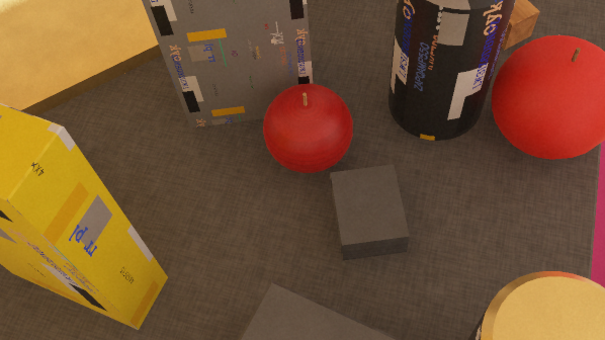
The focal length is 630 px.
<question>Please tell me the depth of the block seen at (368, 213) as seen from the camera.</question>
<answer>15.5 inches</answer>
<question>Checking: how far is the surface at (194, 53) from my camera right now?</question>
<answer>15.6 inches</answer>
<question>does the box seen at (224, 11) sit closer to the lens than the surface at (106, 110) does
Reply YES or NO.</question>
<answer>YES</answer>
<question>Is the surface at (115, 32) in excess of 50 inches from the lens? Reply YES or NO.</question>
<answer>NO</answer>
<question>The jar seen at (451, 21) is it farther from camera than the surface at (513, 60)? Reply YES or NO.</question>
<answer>NO</answer>
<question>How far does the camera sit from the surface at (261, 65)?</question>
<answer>16.2 inches</answer>
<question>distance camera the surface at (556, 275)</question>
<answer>10.4 inches</answer>
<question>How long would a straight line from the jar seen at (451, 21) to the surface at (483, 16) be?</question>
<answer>0.6 inches</answer>
